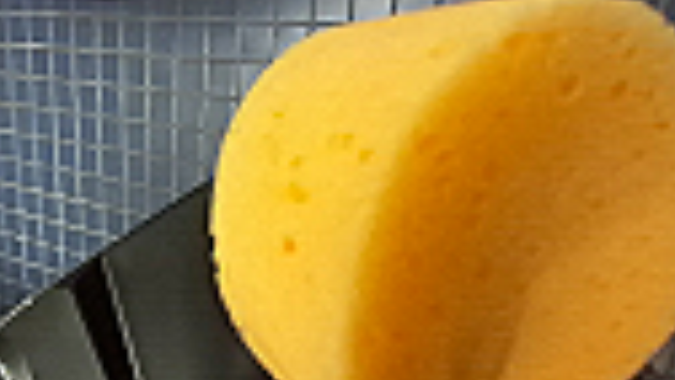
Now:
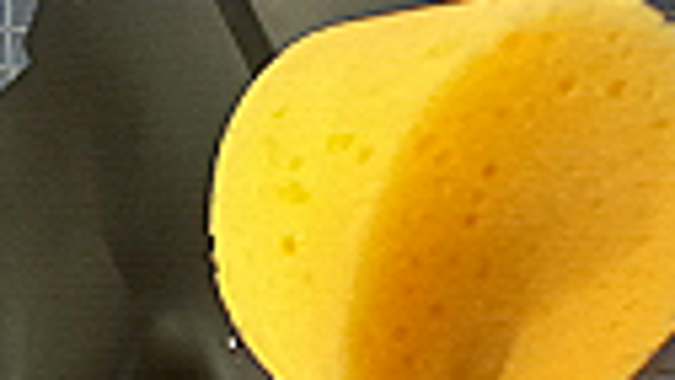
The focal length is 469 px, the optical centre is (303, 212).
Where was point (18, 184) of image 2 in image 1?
[173, 287]
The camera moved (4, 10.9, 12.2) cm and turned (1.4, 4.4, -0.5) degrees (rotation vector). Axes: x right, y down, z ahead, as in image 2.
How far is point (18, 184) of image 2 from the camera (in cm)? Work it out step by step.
Match in image 1: (173, 287)
Lens distortion: small
Without the rotation = (173, 287) rotated by (-1.4, -4.4, 0.5) degrees = (132, 299)
Disparity in y = 299 - 184 = 115 px
Pixels from centre = 299 - 212 = 87 px
Depth = (focal length * move down - pixels from centre * move ahead) / disparity = (469 * 10.9 - 87 * 12.2) / 115 = (5112.1 - 1061.4) / 115 = 4050.7 / 115 = 35.2 cm
